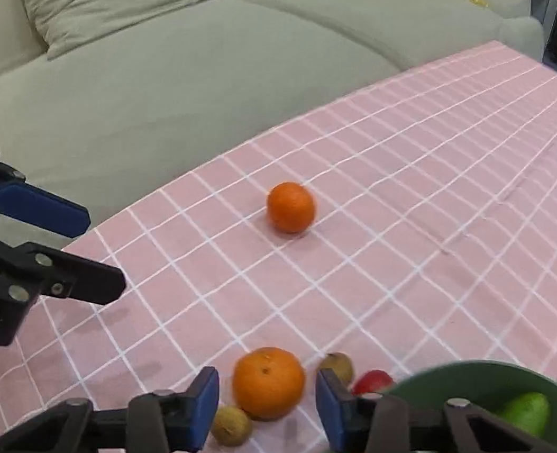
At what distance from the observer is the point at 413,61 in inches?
26.19

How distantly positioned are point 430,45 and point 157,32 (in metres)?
0.53

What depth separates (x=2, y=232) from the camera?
0.38 m

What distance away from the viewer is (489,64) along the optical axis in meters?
0.65

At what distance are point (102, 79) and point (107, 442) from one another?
60.9 cm

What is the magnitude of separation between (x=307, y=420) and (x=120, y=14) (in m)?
0.82

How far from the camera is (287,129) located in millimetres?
458

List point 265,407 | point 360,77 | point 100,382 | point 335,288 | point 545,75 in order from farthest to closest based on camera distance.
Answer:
point 545,75 → point 360,77 → point 335,288 → point 100,382 → point 265,407

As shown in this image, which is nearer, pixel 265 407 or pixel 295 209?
pixel 265 407

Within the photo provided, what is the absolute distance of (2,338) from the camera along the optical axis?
0.10 meters

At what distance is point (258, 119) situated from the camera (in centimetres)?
49.7

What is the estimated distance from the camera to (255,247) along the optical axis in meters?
0.34

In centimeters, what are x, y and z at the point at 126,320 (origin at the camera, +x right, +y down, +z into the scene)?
(-12.0, 7.1, 28.9)

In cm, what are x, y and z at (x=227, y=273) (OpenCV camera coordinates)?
(-4.1, 3.8, 31.9)

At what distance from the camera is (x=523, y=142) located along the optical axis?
46.7 cm

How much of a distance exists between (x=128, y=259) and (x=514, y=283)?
345 mm

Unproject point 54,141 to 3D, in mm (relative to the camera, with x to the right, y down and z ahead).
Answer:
(-296, -123, 463)

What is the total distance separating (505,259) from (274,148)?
265mm

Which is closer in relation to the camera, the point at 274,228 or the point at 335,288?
the point at 335,288

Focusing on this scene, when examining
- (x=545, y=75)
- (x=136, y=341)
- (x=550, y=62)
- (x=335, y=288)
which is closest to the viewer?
(x=136, y=341)

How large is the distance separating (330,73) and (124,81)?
315 millimetres

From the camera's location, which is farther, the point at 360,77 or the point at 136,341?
the point at 360,77

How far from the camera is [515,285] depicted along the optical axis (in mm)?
309
